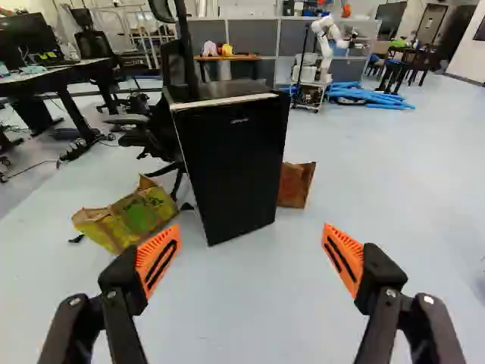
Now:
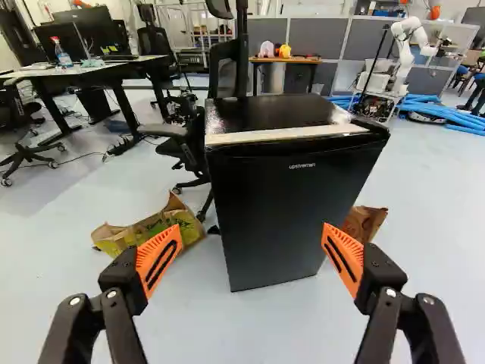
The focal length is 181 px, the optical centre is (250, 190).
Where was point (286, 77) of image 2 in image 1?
[232, 74]
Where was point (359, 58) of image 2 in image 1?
[291, 53]
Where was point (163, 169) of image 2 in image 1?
[125, 167]
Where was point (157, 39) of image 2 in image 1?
[96, 43]
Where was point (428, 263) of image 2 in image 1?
[353, 200]
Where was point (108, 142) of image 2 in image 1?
[58, 149]
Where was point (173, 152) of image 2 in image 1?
[137, 141]
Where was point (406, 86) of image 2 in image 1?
[330, 75]
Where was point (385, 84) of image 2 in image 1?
[314, 75]
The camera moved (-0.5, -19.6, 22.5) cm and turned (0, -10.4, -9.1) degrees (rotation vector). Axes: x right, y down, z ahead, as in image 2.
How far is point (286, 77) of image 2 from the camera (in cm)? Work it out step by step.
Match in image 1: (232, 74)
Lens distortion: small
Without the rotation = (232, 74) rotated by (0, 10.4, 9.1) degrees = (284, 74)
Shift in y = 74 − 77 = -3 px, too small to triangulate
Estimated depth ≈ 290.0 cm
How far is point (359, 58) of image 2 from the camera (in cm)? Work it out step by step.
Match in image 1: (291, 53)
Lens distortion: small
Without the rotation = (291, 53) rotated by (0, 10.4, 9.1) degrees = (351, 55)
Shift in x = 351 − 359 = -8 px, too small to triangulate
Estimated depth ≈ 256.9 cm
